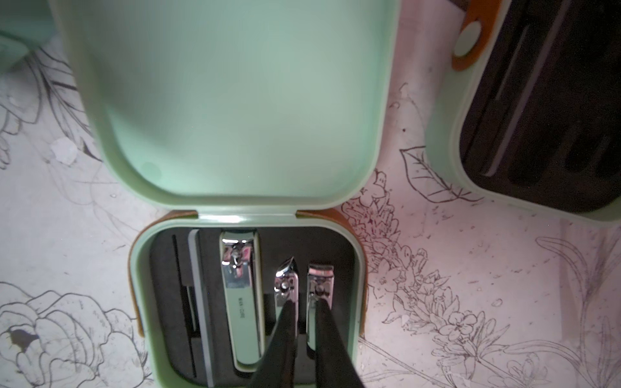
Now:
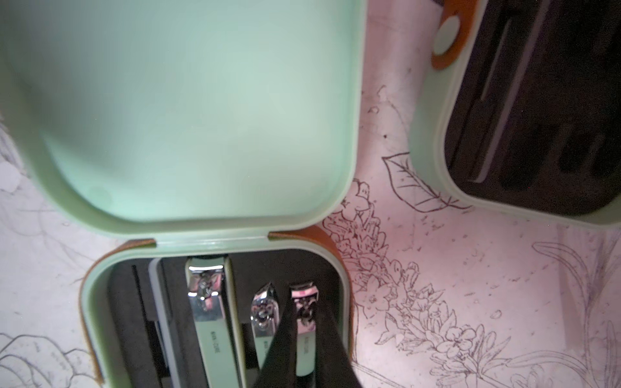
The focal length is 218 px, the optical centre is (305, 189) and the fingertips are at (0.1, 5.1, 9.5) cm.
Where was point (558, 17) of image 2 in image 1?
[573, 25]
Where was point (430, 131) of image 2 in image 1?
[447, 127]
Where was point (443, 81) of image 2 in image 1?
[461, 81]
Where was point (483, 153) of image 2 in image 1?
[495, 149]
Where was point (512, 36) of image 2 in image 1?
[529, 42]
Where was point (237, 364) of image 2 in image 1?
[258, 329]
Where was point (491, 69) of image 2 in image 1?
[507, 71]
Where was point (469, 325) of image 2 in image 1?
[471, 311]
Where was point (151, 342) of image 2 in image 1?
[184, 305]
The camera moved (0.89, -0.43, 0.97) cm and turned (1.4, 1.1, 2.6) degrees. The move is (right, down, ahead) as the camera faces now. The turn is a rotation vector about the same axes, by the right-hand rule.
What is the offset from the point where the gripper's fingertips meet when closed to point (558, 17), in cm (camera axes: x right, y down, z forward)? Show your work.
In image 1: (573, 25)
Lens distortion: small
Corrected for the turn = (573, 25) rotated by (-1.4, -1.1, -2.6) degrees = (551, 25)
Shift in y = 25 - 17 = 8 px, too small to triangulate
Depth by eye ~ 8.1 cm
Right of the camera ~ 9.4 cm
Down from the camera ~ -5.9 cm
Offset = (right, down, depth) - fingertips = (9.4, -5.9, 8.1) - (0.1, 5.1, 9.5) = (9.3, -11.0, -1.4) cm
Would closing now pinch that exact spot? no
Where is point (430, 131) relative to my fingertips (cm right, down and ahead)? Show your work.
In image 1: (447, 127)
Lens distortion: small
Corrected for the turn = (447, 127) rotated by (-1.4, -1.1, -2.6) degrees = (437, 127)
Shift in x = 437 - 430 = 7 px, too small to triangulate
Depth by eye ~ 8.2 cm
Right of the camera ~ 4.7 cm
Down from the camera ~ -2.0 cm
Offset = (right, down, depth) - fingertips = (4.7, -2.0, 8.2) - (0.1, 5.1, 9.5) = (4.6, -7.1, -1.3) cm
Would closing now pinch that exact spot? no
